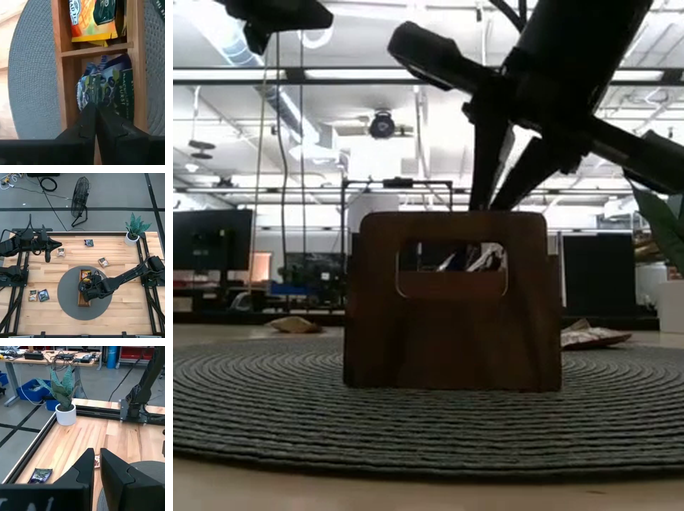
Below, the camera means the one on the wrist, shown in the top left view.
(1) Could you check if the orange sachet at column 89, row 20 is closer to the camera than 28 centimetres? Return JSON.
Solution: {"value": true}
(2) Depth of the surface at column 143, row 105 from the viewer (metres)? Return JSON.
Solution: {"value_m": 0.116}
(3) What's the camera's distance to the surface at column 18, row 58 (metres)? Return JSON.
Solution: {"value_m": 0.243}
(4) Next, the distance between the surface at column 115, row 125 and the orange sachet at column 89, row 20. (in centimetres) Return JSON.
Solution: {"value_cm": 8.8}
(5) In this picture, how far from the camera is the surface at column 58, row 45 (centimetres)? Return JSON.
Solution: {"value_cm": 14.5}
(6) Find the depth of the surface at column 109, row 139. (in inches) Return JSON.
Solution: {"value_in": 2.8}
